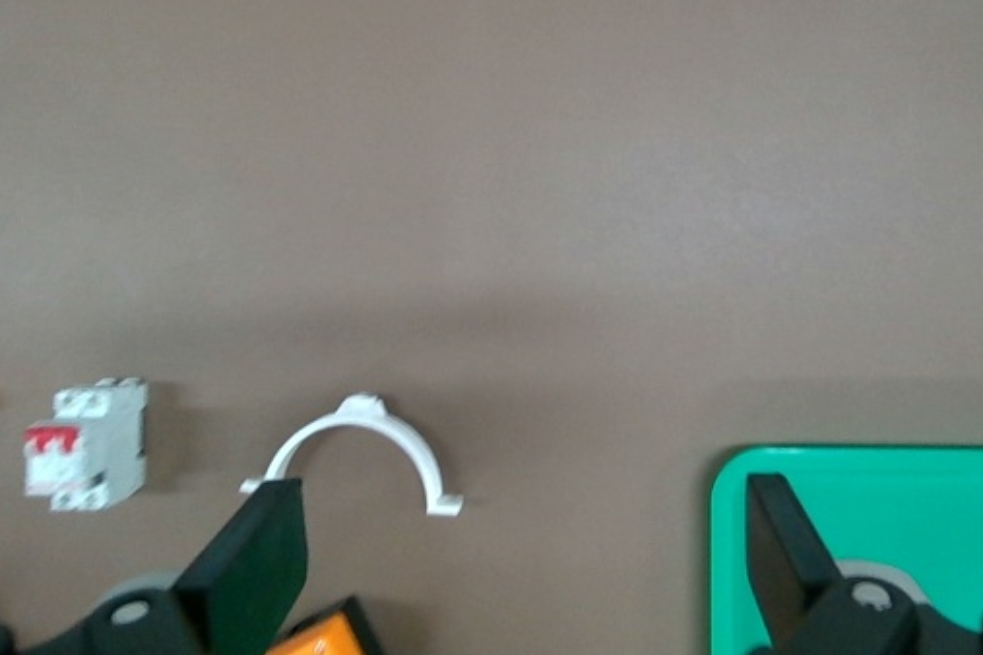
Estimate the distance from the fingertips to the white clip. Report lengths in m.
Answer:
Approximately 0.395 metres
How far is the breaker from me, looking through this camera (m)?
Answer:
Approximately 0.478 metres
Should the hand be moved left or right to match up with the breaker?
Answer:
Left
